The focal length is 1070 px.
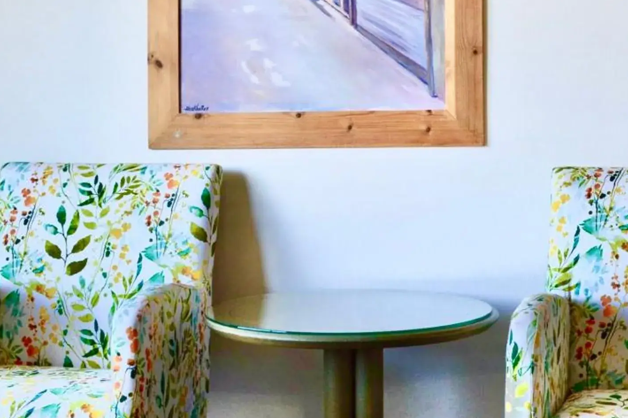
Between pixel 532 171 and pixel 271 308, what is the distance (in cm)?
73

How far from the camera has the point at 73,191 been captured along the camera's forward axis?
108 inches

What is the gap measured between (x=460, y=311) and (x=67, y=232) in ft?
3.37

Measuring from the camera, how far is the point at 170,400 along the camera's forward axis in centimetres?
233

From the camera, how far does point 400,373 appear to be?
2.68 metres

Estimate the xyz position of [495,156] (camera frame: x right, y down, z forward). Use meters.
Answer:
(0.45, -0.13, 2.60)

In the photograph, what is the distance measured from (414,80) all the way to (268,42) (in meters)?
0.40

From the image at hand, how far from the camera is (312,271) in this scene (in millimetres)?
2732

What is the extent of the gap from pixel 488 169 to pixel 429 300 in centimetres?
40

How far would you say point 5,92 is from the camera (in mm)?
2942

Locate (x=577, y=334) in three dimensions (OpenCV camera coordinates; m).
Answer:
(0.58, 0.28, 2.33)

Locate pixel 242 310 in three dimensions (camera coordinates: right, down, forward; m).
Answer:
(-0.15, 0.22, 2.35)

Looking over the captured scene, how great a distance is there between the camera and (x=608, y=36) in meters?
2.52

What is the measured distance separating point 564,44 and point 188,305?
1.08 metres

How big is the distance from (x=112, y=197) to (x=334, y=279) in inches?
23.0

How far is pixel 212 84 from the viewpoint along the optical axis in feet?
9.14

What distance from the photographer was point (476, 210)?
8.61 feet

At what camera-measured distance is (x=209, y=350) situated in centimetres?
271
